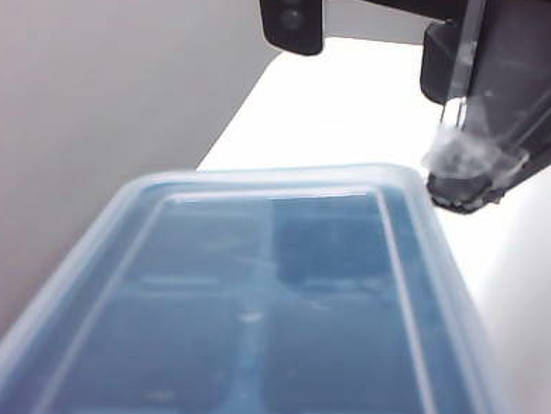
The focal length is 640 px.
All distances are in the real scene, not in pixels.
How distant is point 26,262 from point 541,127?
71.8 cm

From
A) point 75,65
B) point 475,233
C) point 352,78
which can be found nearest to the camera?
point 475,233

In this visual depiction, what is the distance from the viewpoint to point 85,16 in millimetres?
746

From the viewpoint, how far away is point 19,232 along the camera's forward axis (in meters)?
0.76

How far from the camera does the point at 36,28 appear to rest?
699 millimetres

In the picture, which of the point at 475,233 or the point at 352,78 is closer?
the point at 475,233

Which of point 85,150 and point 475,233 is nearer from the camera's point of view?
point 475,233

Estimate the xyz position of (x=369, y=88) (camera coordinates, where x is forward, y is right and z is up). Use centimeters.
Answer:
(51.1, 7.6, 9.6)

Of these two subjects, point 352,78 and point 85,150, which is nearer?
point 352,78

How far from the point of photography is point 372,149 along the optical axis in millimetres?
460

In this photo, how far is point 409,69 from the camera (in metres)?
0.52

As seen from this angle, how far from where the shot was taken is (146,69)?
845 mm

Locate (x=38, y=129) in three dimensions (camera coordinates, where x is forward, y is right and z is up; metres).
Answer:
(0.739, -0.267, 0.089)

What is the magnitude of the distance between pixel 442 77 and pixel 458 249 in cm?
23.5

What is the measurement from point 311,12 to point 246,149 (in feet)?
0.92

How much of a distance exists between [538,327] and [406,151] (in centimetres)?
16.3

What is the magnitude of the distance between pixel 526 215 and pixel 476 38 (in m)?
0.25

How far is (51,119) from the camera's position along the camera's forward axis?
74.8cm

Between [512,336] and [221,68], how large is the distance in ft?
2.38

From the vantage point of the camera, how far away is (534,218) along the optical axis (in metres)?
0.38

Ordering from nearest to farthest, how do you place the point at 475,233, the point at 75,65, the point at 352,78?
1. the point at 475,233
2. the point at 352,78
3. the point at 75,65

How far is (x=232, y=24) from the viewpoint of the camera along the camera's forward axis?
37.81 inches

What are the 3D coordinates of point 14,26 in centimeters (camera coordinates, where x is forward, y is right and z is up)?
(67.7, -27.1, 18.9)
